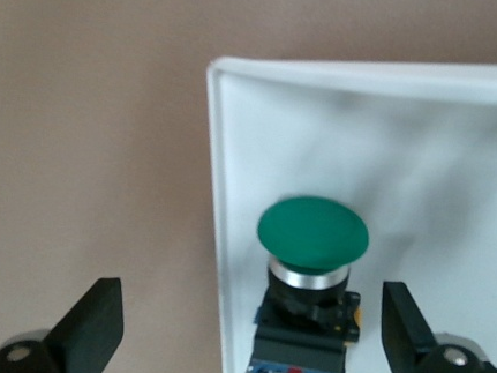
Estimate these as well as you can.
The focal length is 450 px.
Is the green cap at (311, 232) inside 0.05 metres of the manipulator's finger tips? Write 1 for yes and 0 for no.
1
